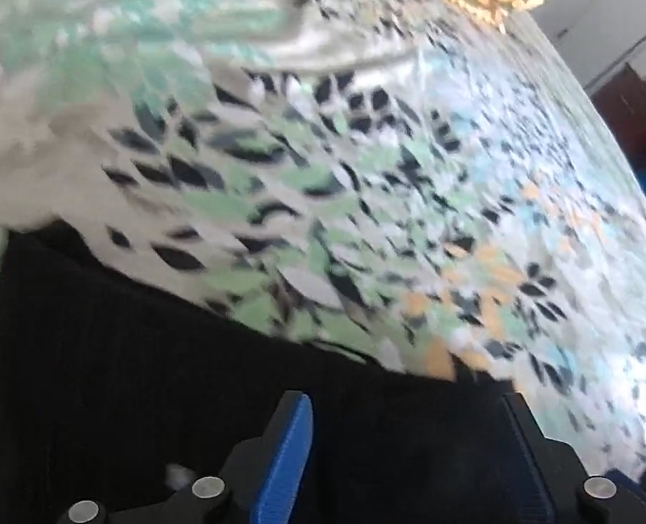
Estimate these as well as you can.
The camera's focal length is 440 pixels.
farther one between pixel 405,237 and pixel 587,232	Pixel 587,232.
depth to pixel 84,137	32 centimetres.
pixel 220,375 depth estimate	26 centimetres.
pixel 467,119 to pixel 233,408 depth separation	35 centimetres.
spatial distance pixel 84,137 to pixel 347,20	46 centimetres.
